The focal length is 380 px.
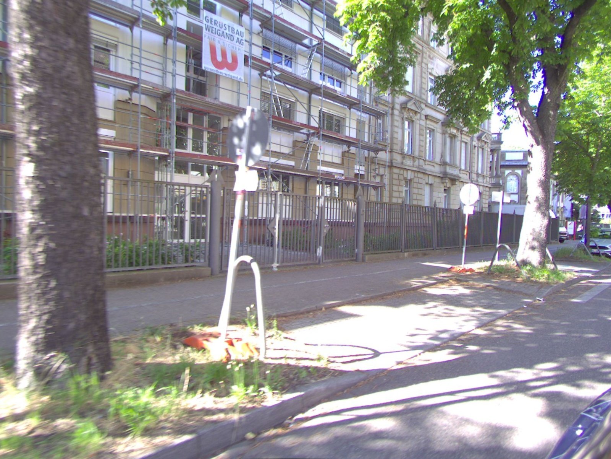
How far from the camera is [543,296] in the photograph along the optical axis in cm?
868

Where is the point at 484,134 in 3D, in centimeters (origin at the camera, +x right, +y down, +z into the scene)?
(1542, -787, 3331)

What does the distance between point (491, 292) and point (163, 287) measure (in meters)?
7.09

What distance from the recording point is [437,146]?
28644mm

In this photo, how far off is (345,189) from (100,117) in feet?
60.3

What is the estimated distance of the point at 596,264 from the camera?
1547 cm

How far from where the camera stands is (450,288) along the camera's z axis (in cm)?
883

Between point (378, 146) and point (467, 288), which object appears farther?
point (378, 146)

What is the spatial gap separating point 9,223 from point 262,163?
8.65 m

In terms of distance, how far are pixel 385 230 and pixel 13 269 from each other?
10.6 m

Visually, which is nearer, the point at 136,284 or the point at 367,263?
the point at 136,284

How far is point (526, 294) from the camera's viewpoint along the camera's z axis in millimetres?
8651

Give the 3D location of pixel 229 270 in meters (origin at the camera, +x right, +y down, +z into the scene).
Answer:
(-1.82, 0.94, 8.99)

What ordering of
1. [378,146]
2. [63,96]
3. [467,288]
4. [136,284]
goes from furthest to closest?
1. [378,146]
2. [467,288]
3. [136,284]
4. [63,96]

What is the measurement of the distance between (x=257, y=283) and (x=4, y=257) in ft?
21.1

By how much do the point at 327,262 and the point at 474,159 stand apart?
26324 millimetres

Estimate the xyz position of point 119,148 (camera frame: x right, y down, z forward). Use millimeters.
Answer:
(-5988, -2496, 11934)

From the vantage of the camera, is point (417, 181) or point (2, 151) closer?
point (2, 151)

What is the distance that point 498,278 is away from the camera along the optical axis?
32.7ft

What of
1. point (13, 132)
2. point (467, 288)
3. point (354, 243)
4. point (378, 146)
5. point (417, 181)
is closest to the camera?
point (467, 288)

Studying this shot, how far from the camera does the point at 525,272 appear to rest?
10237 millimetres

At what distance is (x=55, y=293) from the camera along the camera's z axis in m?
6.03

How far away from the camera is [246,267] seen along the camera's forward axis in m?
9.43
